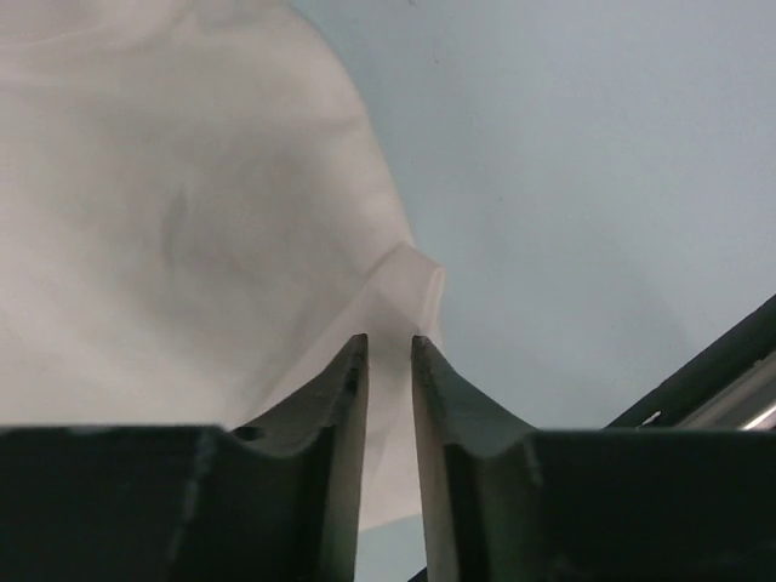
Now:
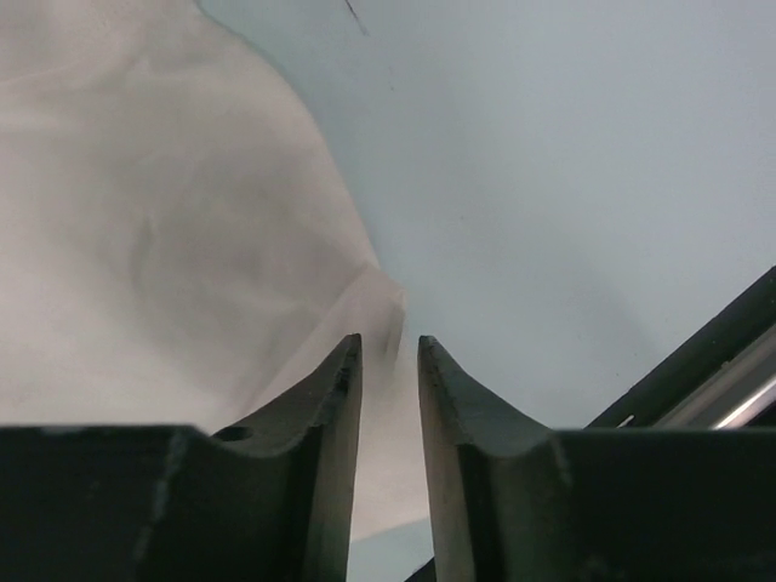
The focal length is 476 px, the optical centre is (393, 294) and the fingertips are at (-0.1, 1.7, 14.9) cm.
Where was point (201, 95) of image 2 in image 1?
[243, 59]
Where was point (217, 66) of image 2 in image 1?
[260, 29]
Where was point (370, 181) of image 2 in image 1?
[409, 156]
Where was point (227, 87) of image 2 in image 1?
[269, 53]
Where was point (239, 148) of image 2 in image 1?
[277, 118]
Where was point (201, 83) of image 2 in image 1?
[243, 47]
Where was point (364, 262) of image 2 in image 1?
[400, 240]
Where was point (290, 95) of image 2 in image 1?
[333, 63]
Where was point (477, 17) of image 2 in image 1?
out of view
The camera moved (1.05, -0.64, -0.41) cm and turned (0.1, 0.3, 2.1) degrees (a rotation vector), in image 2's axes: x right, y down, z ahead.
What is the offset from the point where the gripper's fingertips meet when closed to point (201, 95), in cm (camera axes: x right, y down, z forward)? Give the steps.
Match in image 1: (243, 59)
Lens distortion: small
Without the rotation = (243, 59) rotated by (-0.1, -0.3, -2.1) degrees = (232, 65)
Shift in x = 232 - 201 = 31 px
Pixels from centre = 232 - 393 = -161 px
Depth = (focal length · move right - pixels from centre · move ahead) / shift = (476 · 1.05 - (-161) · (-0.41)) / 31 = (499.8 - 66.01) / 31 = 433.79 / 31 = 14.0 cm
Right of the camera = (x - centre x) · depth / focal length = (201 - 393) · 14.0 / 476 = -5.6 cm
Down from the camera = (y - centre y) · depth / focal length = (95 - 294) · 14.0 / 476 = -5.9 cm
From the fingertips = (right, down, depth) - fingertips = (-5.6, -5.9, 14.0) - (-0.1, 1.7, 14.9) = (-5.5, -7.6, -0.9) cm
Between the fingers? no
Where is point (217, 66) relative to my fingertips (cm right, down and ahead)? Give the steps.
Match in image 1: (260, 29)
Lens distortion: small
Without the rotation = (260, 29) rotated by (-0.1, -0.3, -2.1) degrees = (248, 35)
Shift in x = 248 - 217 = 31 px
Pixels from centre = 248 - 393 = -145 px
Depth = (focal length · move right - pixels from centre · move ahead) / shift = (476 · 1.05 - (-145) · (-0.41)) / 31 = (499.8 - 59.45) / 31 = 440.35 / 31 = 14.2 cm
Right of the camera = (x - centre x) · depth / focal length = (217 - 393) · 14.2 / 476 = -5.3 cm
Down from the camera = (y - centre y) · depth / focal length = (66 - 294) · 14.2 / 476 = -6.8 cm
From the fingertips = (right, down, depth) - fingertips = (-5.3, -6.8, 14.2) - (-0.1, 1.7, 14.9) = (-5.2, -8.5, -0.7) cm
Between the fingers? no
